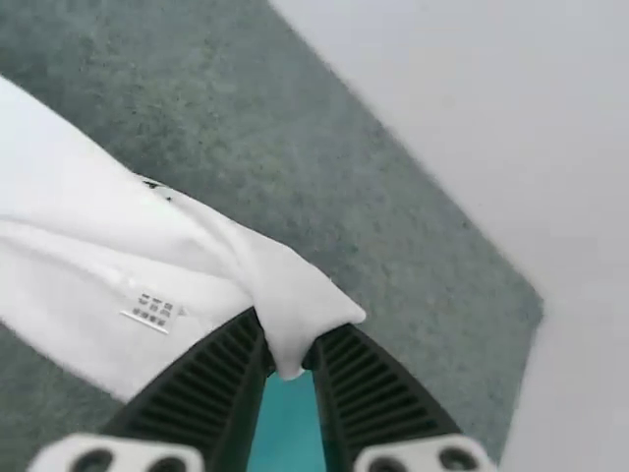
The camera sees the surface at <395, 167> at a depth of 50.6 centimetres.
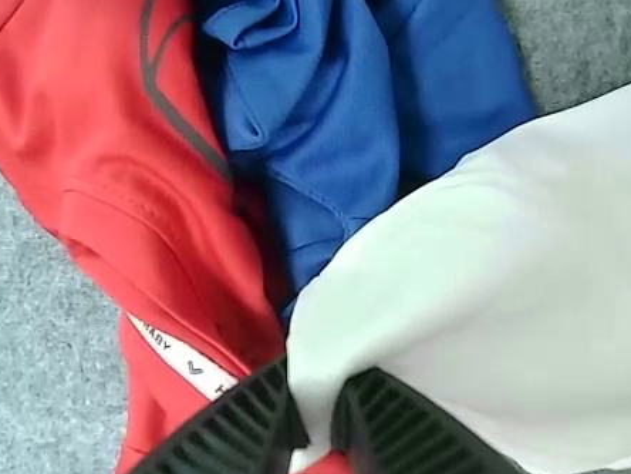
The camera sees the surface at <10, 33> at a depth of 24.8 centimetres.
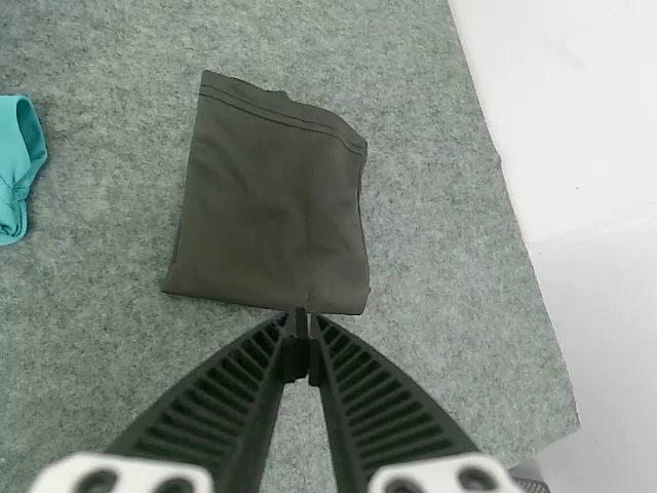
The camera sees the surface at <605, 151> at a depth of 42.8 centimetres.
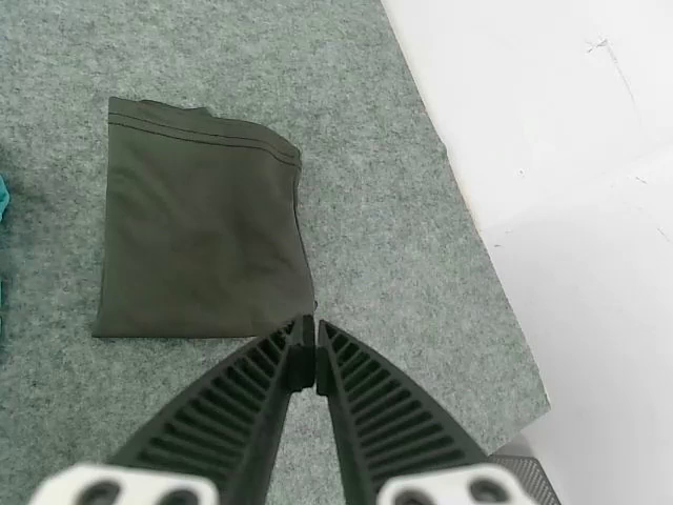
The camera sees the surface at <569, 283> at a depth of 46.3 centimetres.
